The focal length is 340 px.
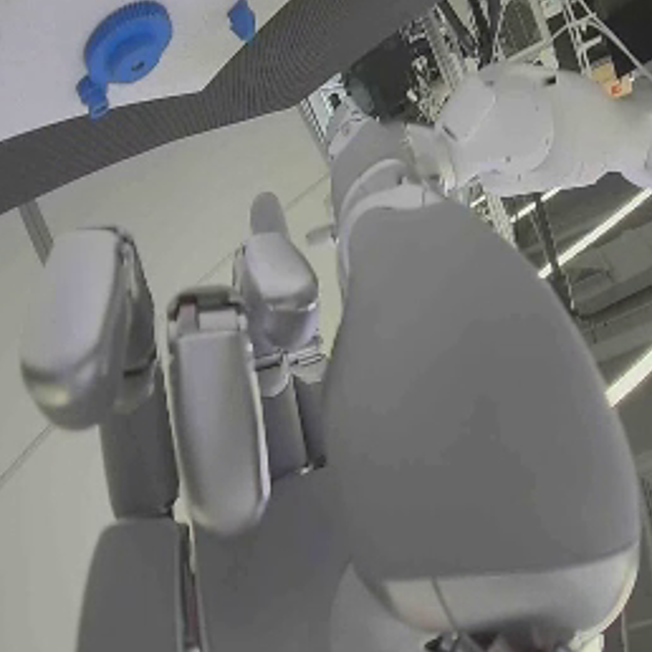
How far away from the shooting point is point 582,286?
10.789 feet

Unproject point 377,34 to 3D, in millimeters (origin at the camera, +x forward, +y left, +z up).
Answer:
(516, -86, 421)

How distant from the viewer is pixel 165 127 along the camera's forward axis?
0.39m

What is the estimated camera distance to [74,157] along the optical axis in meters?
0.28

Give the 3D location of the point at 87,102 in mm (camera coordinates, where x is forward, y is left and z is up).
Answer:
(191, 177, 120)

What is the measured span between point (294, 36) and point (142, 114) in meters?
0.20

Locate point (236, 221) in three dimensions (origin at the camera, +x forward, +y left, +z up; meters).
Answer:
(1.174, 0.324, 0.291)

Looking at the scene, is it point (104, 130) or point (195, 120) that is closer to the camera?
point (104, 130)

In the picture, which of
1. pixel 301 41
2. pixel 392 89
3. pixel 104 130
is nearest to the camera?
pixel 104 130

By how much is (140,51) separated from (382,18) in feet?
1.42

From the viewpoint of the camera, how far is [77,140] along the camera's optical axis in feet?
0.84

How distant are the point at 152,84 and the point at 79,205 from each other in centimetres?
80.0

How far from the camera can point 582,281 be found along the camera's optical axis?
10.763 ft

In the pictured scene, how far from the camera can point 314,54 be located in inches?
18.29

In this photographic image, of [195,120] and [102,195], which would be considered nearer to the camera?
[195,120]

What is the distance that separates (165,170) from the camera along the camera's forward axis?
1.00 metres

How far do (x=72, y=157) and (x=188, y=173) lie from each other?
0.84m

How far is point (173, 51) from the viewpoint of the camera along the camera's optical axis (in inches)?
9.20

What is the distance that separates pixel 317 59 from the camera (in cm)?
49.2

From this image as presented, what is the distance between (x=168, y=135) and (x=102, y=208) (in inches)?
25.08

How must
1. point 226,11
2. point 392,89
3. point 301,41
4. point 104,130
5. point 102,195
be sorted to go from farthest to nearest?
point 392,89 > point 102,195 > point 301,41 > point 104,130 > point 226,11

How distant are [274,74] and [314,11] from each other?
0.515 feet
